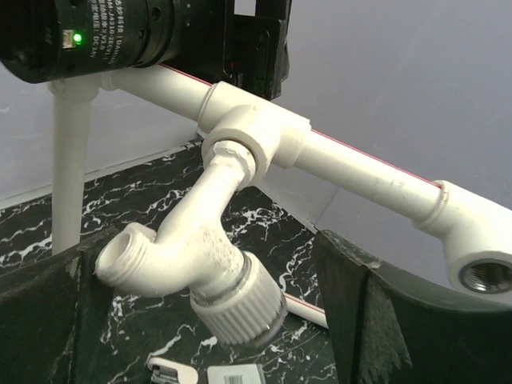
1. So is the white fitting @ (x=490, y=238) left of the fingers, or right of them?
right
